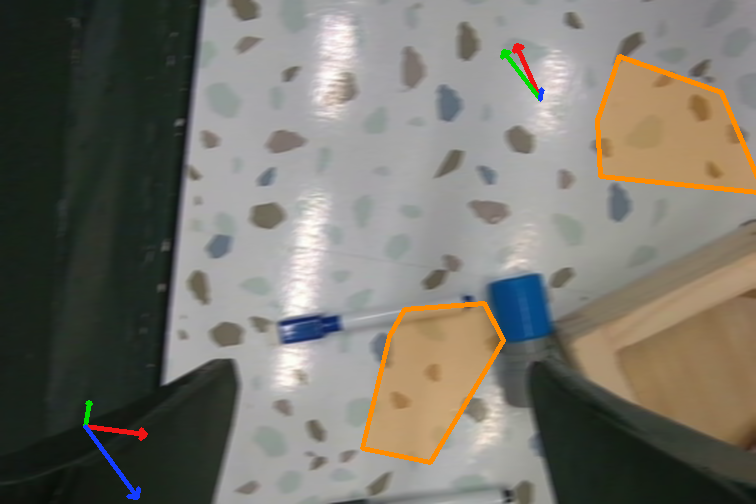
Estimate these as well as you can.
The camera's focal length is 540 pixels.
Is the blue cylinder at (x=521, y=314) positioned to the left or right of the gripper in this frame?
right
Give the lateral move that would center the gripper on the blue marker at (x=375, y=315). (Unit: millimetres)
left by 4
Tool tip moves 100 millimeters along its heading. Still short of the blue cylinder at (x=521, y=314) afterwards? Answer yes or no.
no
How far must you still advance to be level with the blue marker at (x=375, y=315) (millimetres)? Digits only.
100
